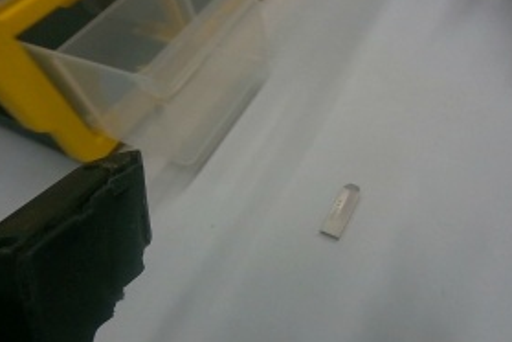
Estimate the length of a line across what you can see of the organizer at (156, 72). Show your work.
Actual span ≈ 13.9 cm
Edges: (85, 120), (257, 1)
Span in pixels = √((257 - 85)² + (120 - 1)²) = 209 px
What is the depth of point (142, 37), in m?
0.273
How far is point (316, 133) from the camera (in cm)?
29.3
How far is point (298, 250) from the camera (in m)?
0.238
